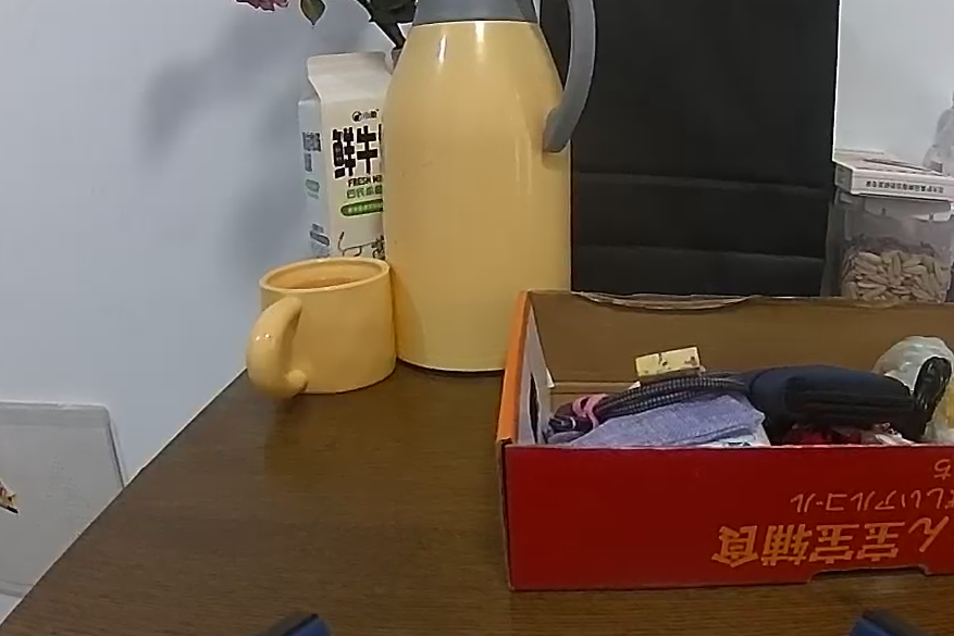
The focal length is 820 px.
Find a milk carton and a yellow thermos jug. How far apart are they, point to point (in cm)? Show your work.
Milk carton: pixel (348, 150), depth ≈ 60.2 cm
Yellow thermos jug: pixel (479, 172), depth ≈ 53.0 cm
Gap across the image ≈ 12.6 cm
Depth gap = 60.2 - 53.0 = 7.2 cm
Distance = √(gap across the image² + depth gap²) = √(12.6² + 7.2²) = 14.5 cm
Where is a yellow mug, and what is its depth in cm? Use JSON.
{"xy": [326, 329], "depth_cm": 53.1}
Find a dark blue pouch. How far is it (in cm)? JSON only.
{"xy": [827, 395], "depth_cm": 39.5}
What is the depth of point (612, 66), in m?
0.64
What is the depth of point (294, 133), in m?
0.77
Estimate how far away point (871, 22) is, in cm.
70.3
